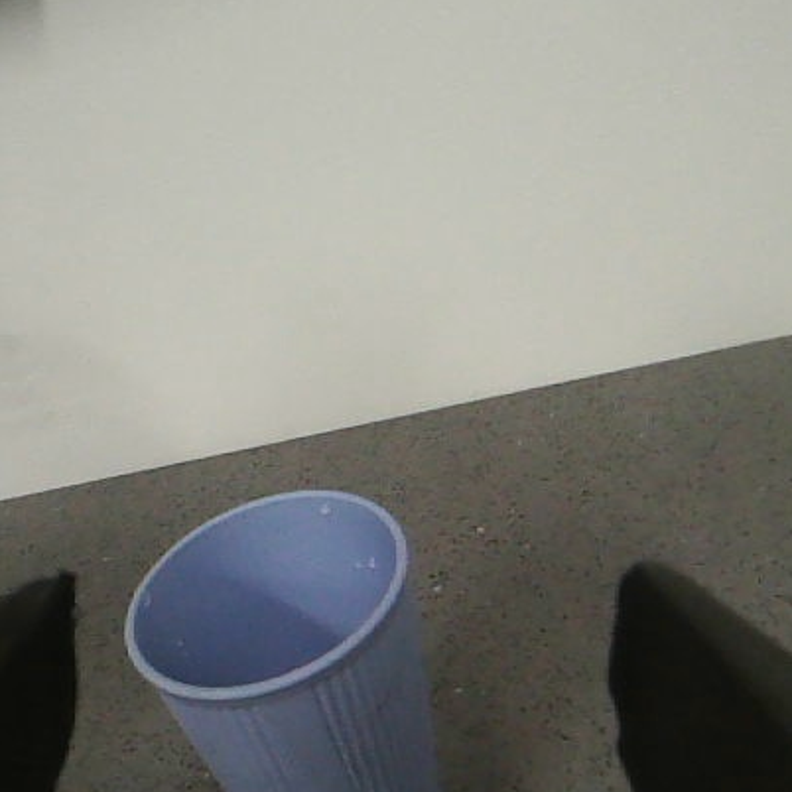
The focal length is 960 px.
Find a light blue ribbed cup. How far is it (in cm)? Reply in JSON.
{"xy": [270, 629], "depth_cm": 32.9}
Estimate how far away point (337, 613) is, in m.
0.33
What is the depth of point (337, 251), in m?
0.50
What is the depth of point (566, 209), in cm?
48.8
